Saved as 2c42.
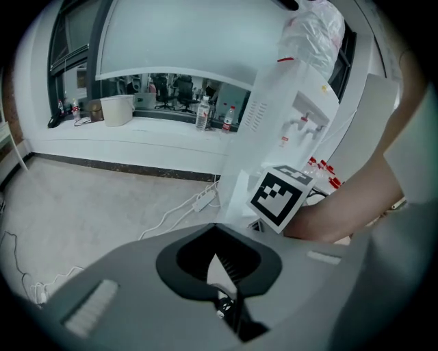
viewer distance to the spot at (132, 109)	59.7 cm.
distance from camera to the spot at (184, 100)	81.6 cm.
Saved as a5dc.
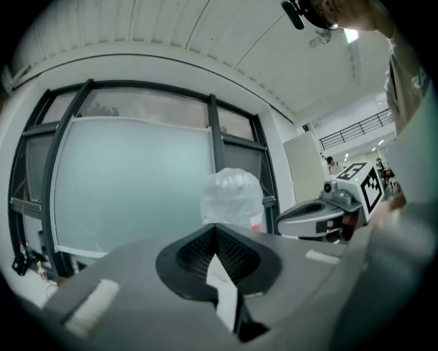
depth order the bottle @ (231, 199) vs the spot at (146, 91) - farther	The spot at (146, 91).
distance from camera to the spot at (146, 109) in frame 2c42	78.7 cm.
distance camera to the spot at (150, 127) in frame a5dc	85.2 cm.
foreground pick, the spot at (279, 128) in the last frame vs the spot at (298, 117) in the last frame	The spot at (279, 128) in the last frame.
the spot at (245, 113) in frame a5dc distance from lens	160.2 cm.
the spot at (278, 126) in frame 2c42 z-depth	28.6 cm.
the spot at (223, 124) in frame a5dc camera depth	133.5 cm.
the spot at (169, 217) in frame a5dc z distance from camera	77.4 cm.
